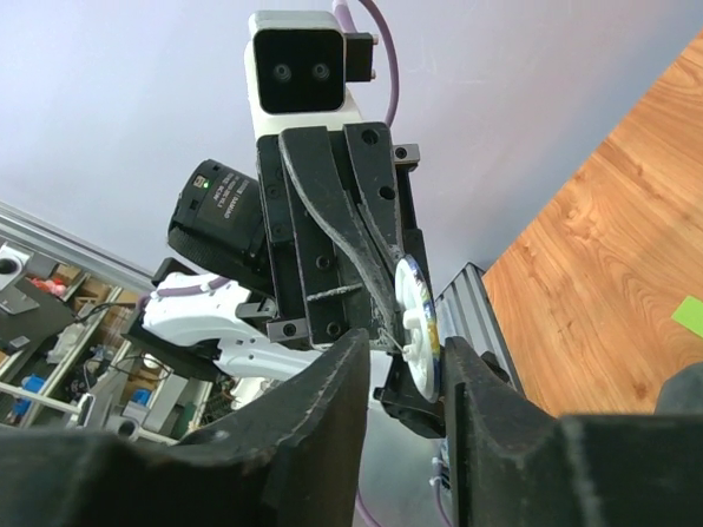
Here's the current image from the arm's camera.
the brooch at pixel (415, 317) approach depth from fingertips (mm) = 5
lateral correction for the brooch at pixel (415, 317) (mm; positive means right) = 3
